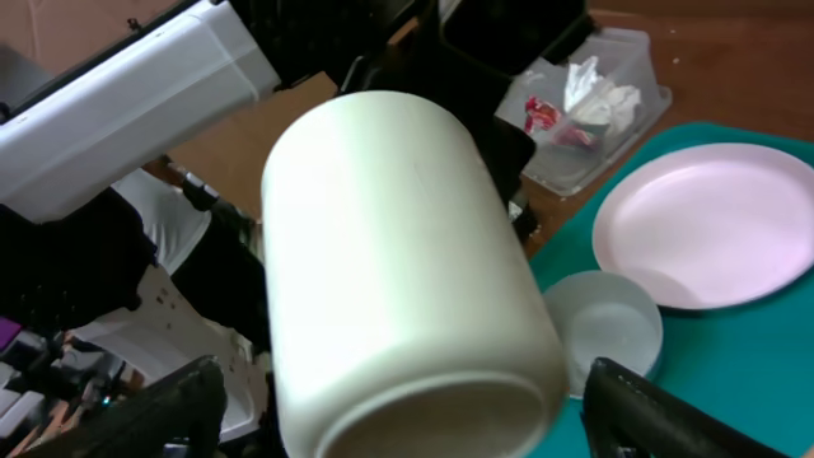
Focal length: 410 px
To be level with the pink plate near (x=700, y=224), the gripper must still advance 29.7 cm.
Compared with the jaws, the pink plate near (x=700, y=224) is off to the right.
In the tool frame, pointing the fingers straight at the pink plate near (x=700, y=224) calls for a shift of 28.9 cm to the right and 9.3 cm down.
